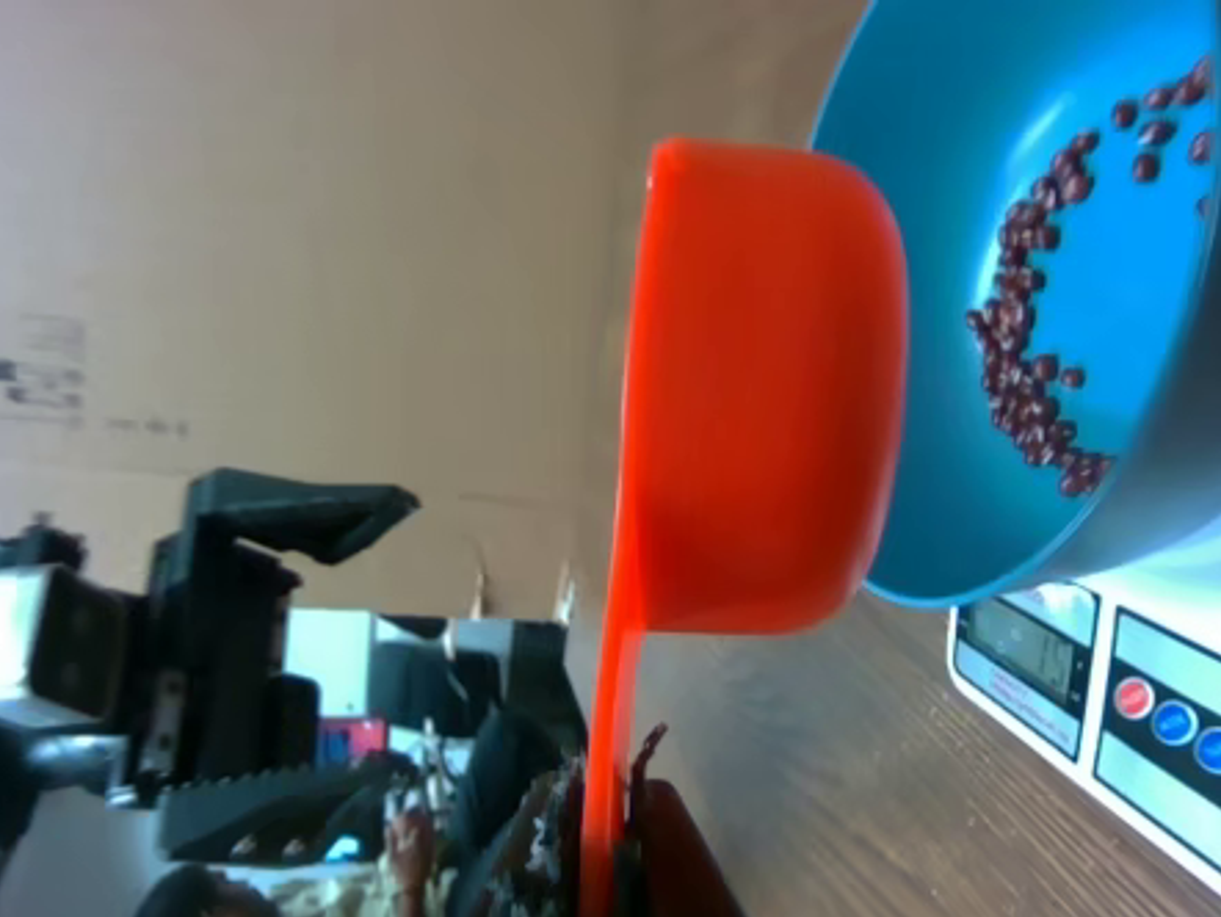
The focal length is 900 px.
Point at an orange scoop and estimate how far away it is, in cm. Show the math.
Location: (766, 327)
Opposite edges: (614, 541), (867, 565)
Apparent size = sqrt((867 - 614)**2 + (565 - 541)**2) = 254 px
Real size ~ 2.7 cm
Distance = focal length * real size / apparent size = 900 * 2.7 / 254 = 9.6 cm
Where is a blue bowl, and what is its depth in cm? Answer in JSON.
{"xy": [976, 81], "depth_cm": 25.6}
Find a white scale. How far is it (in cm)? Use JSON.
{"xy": [1216, 678], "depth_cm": 22.5}
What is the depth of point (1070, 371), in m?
0.25
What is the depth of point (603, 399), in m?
0.96
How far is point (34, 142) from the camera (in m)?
0.81
